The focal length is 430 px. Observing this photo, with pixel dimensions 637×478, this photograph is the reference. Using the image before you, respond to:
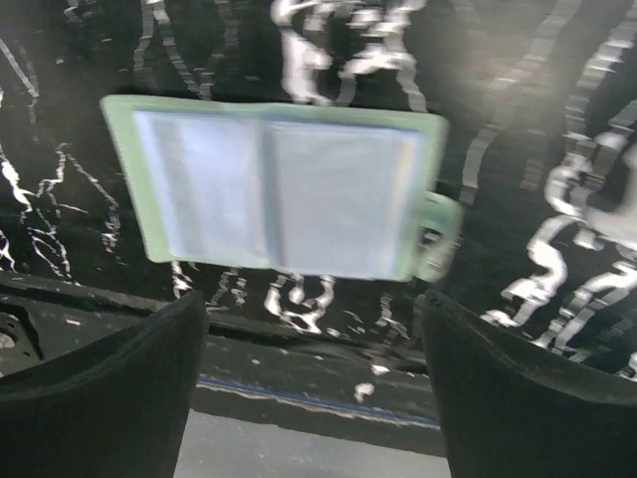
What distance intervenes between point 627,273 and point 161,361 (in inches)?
9.79

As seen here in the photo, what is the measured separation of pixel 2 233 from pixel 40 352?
142mm

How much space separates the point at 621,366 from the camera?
28.8 cm

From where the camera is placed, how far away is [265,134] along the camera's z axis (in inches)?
7.99

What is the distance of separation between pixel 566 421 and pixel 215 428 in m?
0.416

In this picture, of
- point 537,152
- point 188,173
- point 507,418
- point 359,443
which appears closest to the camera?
point 507,418

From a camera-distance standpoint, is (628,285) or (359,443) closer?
(628,285)

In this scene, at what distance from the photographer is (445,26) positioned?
17.0cm

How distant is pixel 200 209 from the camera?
23.8cm

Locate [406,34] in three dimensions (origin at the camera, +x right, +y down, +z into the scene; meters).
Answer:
(0.036, -0.083, 0.174)

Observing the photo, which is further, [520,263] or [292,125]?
[520,263]

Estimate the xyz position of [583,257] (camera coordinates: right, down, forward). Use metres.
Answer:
(0.145, 0.010, 0.235)

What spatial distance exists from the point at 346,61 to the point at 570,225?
0.143m

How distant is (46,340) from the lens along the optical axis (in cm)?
36.5

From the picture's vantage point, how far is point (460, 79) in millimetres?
183

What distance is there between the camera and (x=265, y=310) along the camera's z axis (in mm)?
298

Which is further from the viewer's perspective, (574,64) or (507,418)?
(574,64)

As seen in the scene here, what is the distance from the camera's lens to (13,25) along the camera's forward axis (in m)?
0.192

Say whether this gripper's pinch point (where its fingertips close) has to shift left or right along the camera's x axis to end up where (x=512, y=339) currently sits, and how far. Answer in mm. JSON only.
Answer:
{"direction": "right", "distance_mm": 47}

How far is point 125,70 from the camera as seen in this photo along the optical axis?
0.199 metres

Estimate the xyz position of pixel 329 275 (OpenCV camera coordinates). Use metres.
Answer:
(0.007, 0.021, 0.252)

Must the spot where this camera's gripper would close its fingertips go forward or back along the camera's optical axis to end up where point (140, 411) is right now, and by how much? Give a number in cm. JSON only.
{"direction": "back", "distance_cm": 5.6}

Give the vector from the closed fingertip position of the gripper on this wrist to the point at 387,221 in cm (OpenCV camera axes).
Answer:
(3.8, -3.0, 7.9)

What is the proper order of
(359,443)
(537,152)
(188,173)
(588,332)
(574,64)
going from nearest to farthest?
(574,64), (537,152), (188,173), (588,332), (359,443)

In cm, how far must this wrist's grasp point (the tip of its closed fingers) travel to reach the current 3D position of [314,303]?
13.9

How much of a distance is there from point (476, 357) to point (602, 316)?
215 mm

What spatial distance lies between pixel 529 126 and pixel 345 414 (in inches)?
10.88
